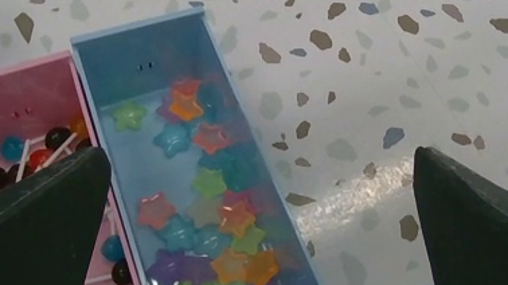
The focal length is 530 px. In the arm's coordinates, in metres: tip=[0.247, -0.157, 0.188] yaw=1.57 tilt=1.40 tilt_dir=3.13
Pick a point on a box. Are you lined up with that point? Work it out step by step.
Box: at (191, 176)
Spot straight below the gripper: (247, 275)
Offset right in the image ≈ -0.036 m
Offset up in the image ≈ 0.057 m
Image right, in the arm's axes = (cos(yaw), sin(yaw)) = (cos(1.57), sin(1.57)) = (0.001, 1.000)
Image up, in the arm's axes = (-sin(yaw), cos(yaw)) = (-1.000, 0.001)
Move = offset right × image right + offset up × image up = -0.036 × (0.001, 1.000) + 0.057 × (-1.000, 0.001) = (-0.057, -0.036) m
Target = tip + move = (0.247, -0.157) + (-0.057, -0.036) = (0.190, -0.193) m
Distance to move = √((-0.057)² + (-0.036)²) = 0.067 m
Lined up (within 0.02 m)? 0.067 ≥ 0.02, so no
